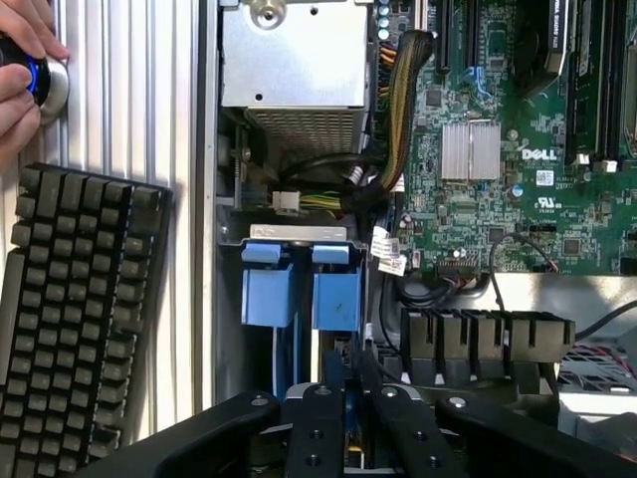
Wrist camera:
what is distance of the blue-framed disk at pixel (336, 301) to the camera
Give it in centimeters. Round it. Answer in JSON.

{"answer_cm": 18}

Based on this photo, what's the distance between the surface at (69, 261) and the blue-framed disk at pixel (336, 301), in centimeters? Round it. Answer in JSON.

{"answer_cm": 26}

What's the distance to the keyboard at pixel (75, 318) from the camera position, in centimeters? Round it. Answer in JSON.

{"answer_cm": 32}

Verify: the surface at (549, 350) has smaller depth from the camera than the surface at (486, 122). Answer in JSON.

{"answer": true}

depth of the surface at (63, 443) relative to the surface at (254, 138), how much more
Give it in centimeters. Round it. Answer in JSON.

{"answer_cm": 12}

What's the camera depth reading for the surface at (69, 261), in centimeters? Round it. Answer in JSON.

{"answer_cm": 33}

